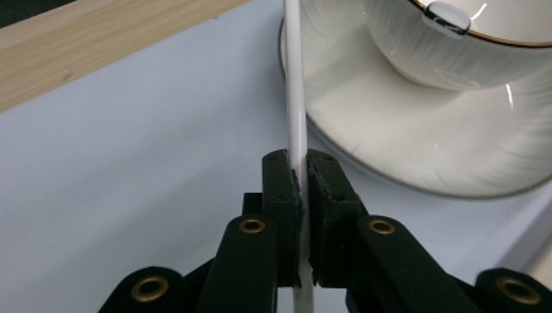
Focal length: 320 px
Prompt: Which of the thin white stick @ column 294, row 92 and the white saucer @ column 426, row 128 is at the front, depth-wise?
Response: The thin white stick.

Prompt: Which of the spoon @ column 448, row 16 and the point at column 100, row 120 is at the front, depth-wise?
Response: The spoon @ column 448, row 16.

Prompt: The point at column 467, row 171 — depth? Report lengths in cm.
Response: 18.1 centimetres.

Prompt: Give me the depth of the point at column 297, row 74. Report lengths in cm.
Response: 10.3 centimetres.

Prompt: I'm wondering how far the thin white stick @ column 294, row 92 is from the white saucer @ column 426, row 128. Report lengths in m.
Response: 0.132 metres.

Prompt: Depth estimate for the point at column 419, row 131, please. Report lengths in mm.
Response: 198 millimetres.

